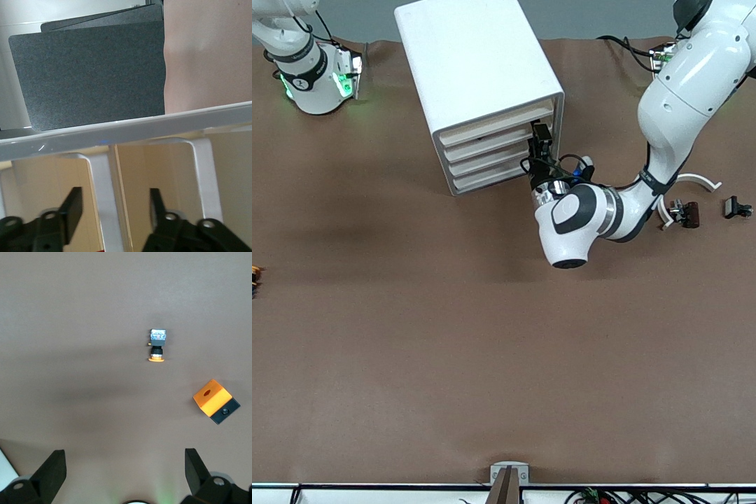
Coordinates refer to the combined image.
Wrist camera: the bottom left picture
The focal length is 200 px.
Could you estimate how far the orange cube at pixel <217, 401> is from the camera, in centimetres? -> about 45.4 centimetres
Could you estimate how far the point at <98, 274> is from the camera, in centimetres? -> about 46.9 centimetres
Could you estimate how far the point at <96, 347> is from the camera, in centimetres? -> about 51.8 centimetres
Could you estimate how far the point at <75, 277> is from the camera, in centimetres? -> about 47.5 centimetres
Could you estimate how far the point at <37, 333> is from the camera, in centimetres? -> about 51.9 centimetres
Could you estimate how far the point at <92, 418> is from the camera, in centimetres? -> about 57.7 centimetres
